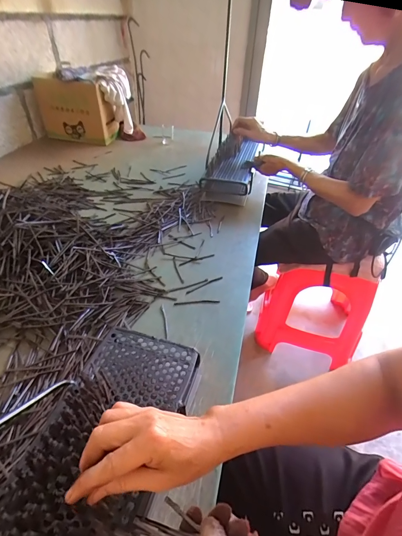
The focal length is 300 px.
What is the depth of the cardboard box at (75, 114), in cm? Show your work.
Edges: (39, 110), (112, 110)
Actual size ≈ 31.9 cm
Apparent size = 112 − 39 = 73 px
Distance = focal length × actual size / apparent size = 300 × 31.9 / 73 = 131.1 cm
